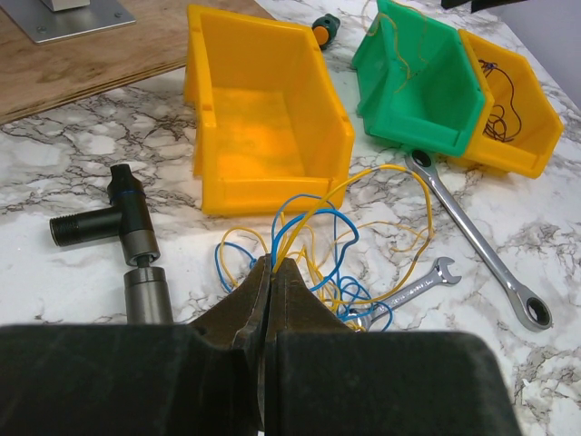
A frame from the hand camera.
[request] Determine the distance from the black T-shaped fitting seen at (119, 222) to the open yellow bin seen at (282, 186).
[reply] Looks like 12.3 cm.
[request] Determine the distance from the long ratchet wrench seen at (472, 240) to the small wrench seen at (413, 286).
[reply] Looks like 10.7 cm.
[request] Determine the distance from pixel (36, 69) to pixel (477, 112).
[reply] Looks like 43.2 cm.
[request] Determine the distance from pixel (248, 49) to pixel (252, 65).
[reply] Looks like 1.9 cm.
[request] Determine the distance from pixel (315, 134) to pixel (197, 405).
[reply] Looks like 31.0 cm.
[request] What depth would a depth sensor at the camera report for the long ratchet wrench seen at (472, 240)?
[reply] Estimated at 38.2 cm.
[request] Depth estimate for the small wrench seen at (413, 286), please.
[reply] Its depth is about 32.8 cm.
